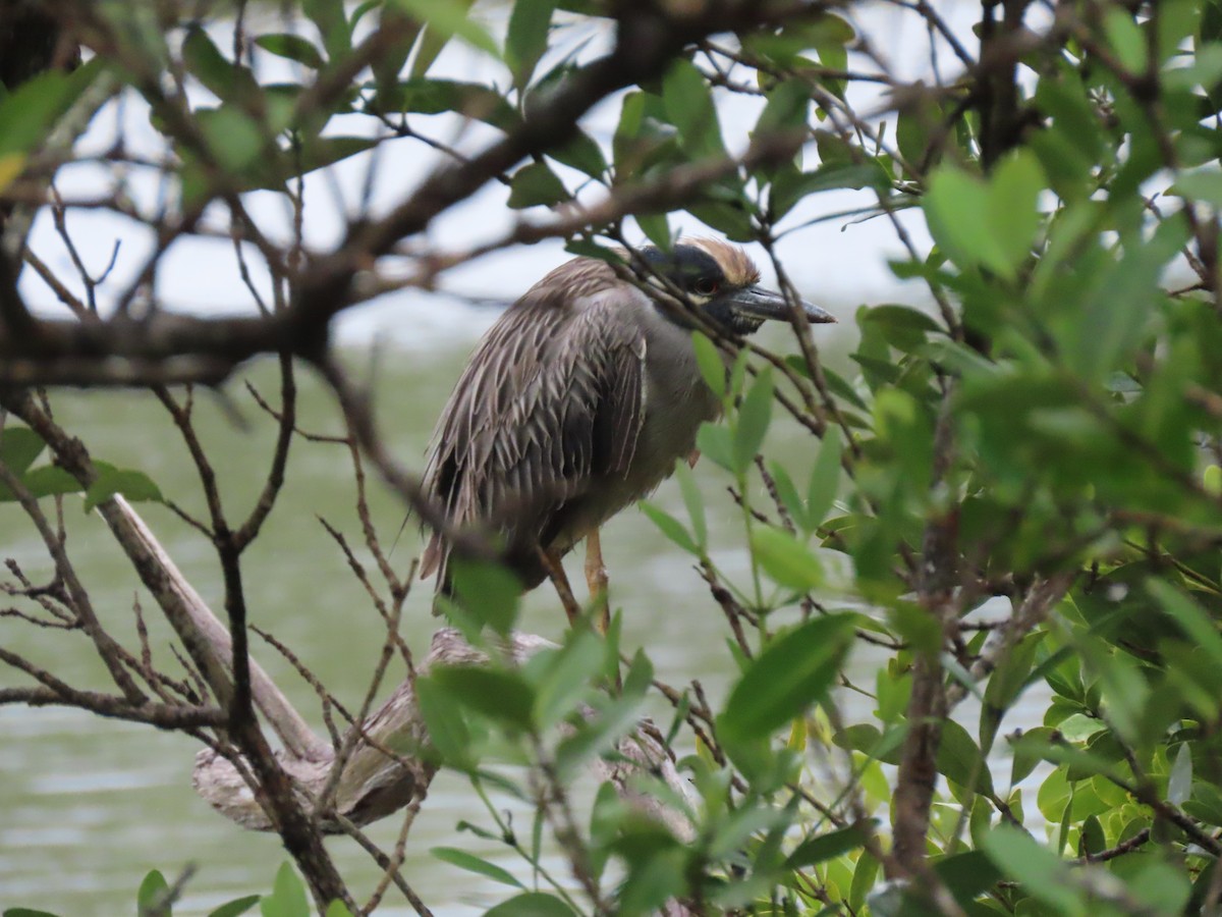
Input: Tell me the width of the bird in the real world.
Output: 0.20 m or so.
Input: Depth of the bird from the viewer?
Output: Its depth is about 1.83 m.
